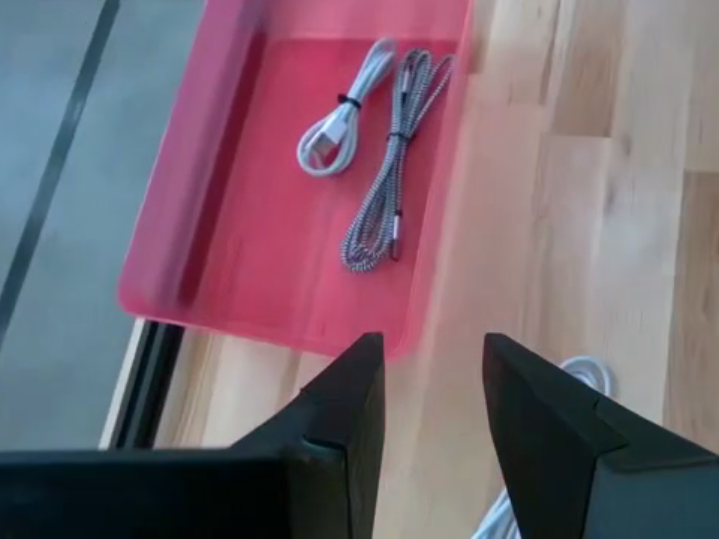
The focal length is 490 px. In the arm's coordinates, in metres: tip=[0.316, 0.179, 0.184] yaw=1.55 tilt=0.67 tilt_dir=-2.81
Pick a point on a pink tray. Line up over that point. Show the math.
Pink tray: pixel (234, 270)
Going straight down, the gripper lands at: (505, 390)
Error right in the image ≈ -0.186 m
Error up in the image ≈ 0.085 m
Image right, in the arm's axes = (cos(yaw), sin(yaw)) = (cos(1.55), sin(1.55)) = (0.021, 1.000)
Image up, in the arm's axes = (-sin(yaw), cos(yaw)) = (-1.000, 0.021)
Move = error right × image right + error up × image up = -0.186 × (0.021, 1.000) + 0.085 × (-1.000, 0.021) = (-0.089, -0.184) m
New position = tip + move = (0.316, 0.179) + (-0.089, -0.184) = (0.227, -0.005) m
Distance to move = √((-0.089)² + (-0.184)²) = 0.204 m
Lined up to begin with (within 0.02 m)? 0.204 ≥ 0.02, so no
